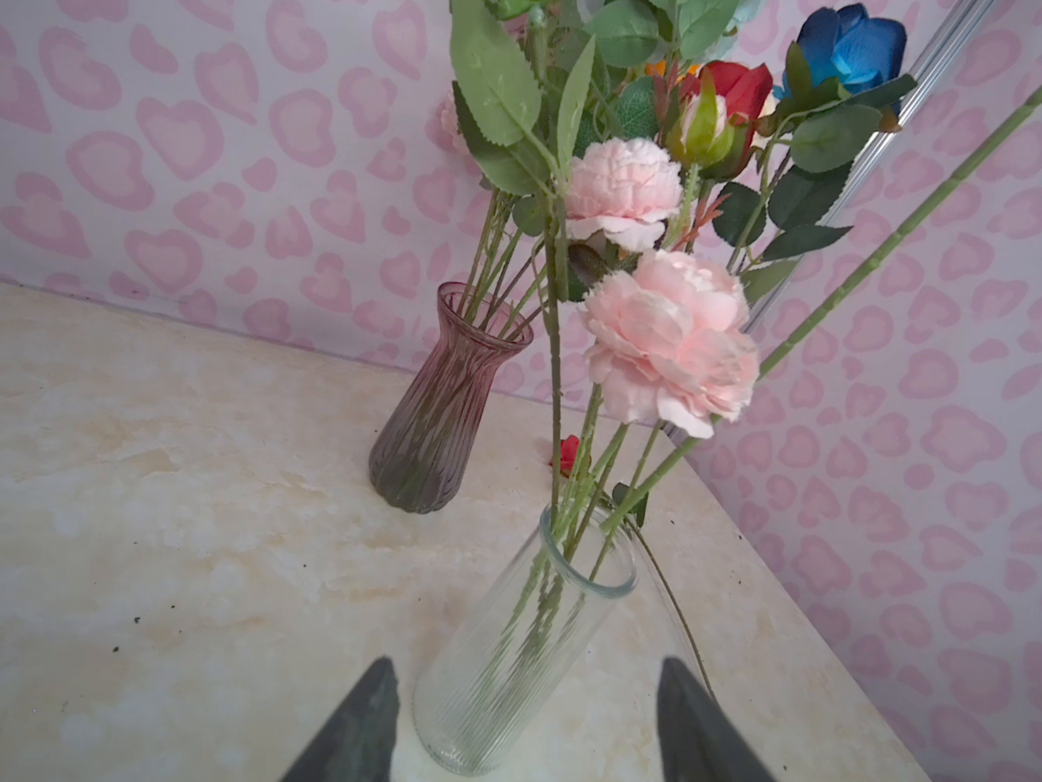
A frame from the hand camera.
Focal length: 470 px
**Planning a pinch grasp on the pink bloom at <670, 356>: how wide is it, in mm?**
Approximately 60 millimetres.

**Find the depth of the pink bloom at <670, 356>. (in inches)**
Approximately 6.9 inches.

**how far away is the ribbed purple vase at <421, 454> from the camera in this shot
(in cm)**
Approximately 47.5 centimetres.

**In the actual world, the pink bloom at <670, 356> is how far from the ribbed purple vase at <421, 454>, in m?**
Approximately 0.343 metres.

